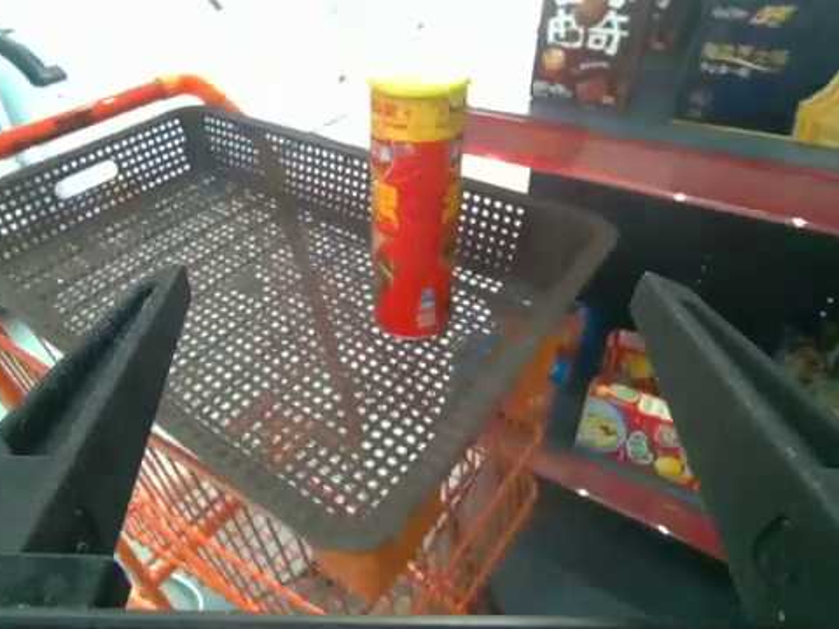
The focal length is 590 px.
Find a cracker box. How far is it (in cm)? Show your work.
Position in the image: (593, 28)
Edge pixels: (538, 43), (639, 54)
Apparent span = √((639 − 538)² + (54 − 43)²) = 102 px
Real span ≈ 8.7 cm
Distance from the camera = focal length × real span / apparent span = 590 × 8.7 / 102 = 50.3 cm
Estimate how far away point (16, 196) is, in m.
0.570
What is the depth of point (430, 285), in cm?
45.6
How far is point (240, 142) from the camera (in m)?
0.663
